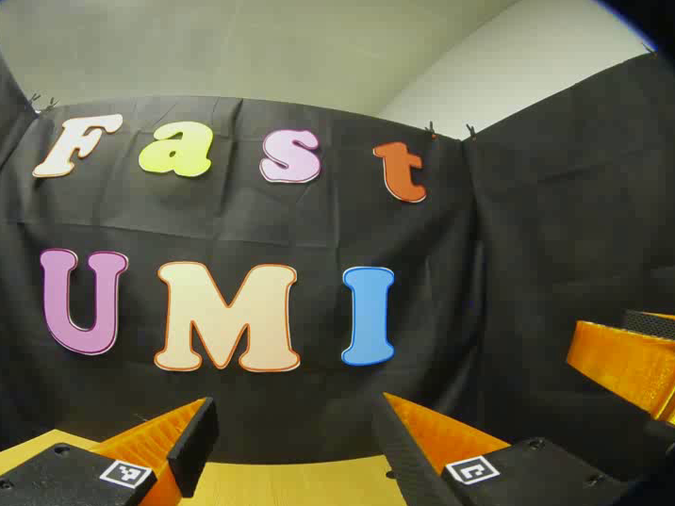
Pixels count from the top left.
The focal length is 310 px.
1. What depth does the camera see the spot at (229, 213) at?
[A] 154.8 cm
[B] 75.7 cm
B
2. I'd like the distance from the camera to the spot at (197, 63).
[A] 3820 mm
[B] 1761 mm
B
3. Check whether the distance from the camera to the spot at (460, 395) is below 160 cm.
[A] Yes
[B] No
A
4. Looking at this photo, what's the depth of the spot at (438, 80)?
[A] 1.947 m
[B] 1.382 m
A
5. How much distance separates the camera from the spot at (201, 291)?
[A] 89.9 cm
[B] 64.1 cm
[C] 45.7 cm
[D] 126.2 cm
B
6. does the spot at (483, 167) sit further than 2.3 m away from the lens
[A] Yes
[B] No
B
